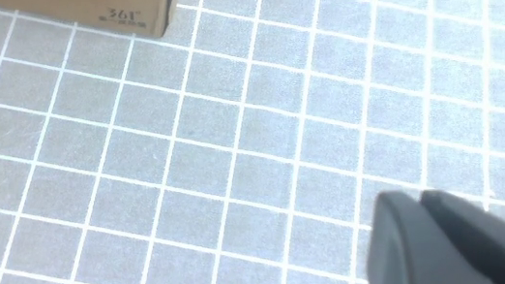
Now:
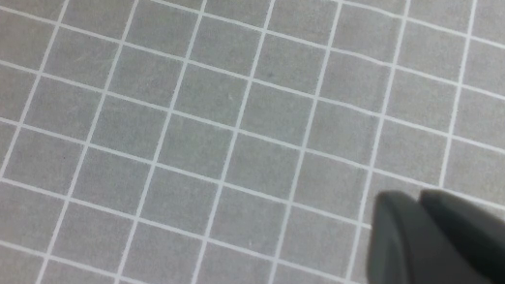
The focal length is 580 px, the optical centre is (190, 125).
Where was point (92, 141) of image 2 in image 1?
[23, 210]
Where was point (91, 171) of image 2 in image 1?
[24, 240]
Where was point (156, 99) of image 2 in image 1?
[84, 165]
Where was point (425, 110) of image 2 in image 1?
[334, 154]
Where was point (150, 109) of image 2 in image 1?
[79, 174]
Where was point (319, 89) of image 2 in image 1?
[237, 142]
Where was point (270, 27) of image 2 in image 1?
[187, 89]
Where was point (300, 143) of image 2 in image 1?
[223, 194]
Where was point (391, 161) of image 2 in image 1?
[308, 203]
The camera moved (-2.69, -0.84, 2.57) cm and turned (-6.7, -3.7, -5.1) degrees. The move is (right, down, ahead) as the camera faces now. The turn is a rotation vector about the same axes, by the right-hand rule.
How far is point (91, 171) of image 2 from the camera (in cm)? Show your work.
Match in image 1: (24, 240)
Lens distortion: small
Corrected for the turn = (24, 240) rotated by (6.7, 3.7, 5.1) degrees = (60, 157)
Disparity in x = 60 - 91 = -31 px
Pixels from centre = 60 - 190 = -130 px
Depth = (focal length × move right - pixels from centre × move ahead) / disparity = (580 × (-2.69) - (-130) × 2.57) / (-31) = (-1560.2 - (-334.1)) / (-31) = -1226.1 / (-31) = 39.6 cm
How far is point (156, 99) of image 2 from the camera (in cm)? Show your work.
Match in image 1: (84, 165)
Lens distortion: small
Corrected for the turn = (84, 165) rotated by (6.7, 3.7, 5.1) degrees = (122, 89)
Disparity in x = 122 - 156 = -34 px
Pixels from centre = 122 - 190 = -68 px
Depth = (focal length × move right - pixels from centre × move ahead) / disparity = (580 × (-2.69) - (-68) × 2.57) / (-34) = (-1560.2 - (-174.76)) / (-34) = -1385.44 / (-34) = 40.7 cm
